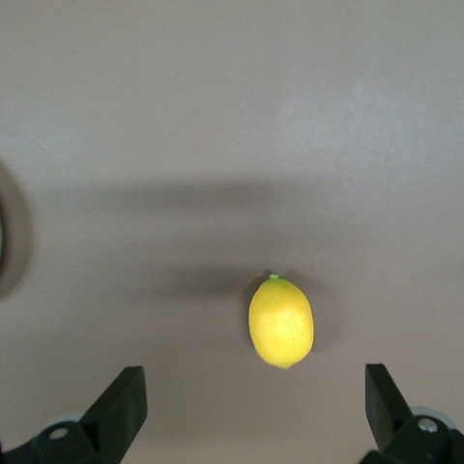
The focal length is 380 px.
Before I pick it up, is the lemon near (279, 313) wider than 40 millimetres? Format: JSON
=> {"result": true}
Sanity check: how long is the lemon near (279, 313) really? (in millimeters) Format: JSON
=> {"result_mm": 93}
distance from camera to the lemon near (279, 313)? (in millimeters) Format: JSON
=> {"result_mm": 358}
